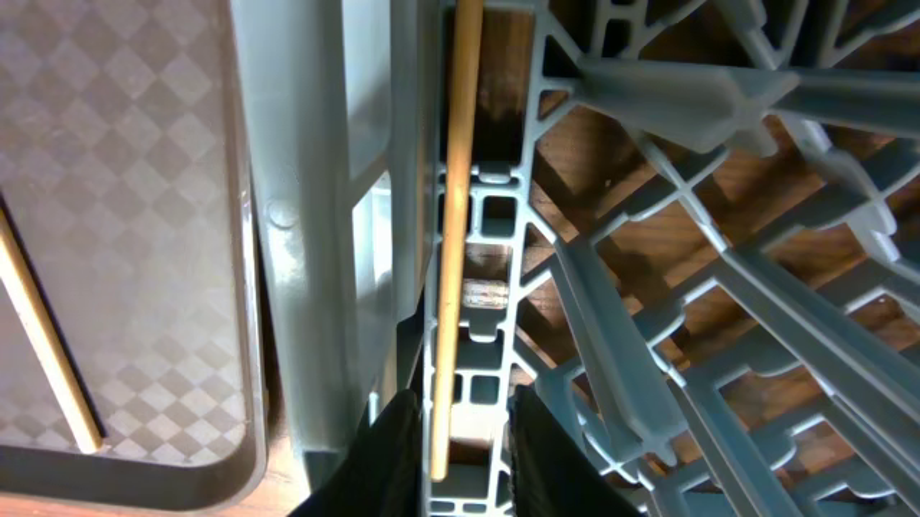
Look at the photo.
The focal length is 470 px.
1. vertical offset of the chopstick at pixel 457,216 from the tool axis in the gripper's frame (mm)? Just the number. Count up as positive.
23
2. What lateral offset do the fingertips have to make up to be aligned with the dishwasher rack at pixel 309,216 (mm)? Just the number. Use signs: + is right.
-18
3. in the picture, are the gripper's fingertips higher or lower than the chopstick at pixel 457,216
Lower.
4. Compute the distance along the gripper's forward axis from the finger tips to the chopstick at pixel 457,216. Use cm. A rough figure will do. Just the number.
6
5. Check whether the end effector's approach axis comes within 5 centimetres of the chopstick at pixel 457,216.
Yep.
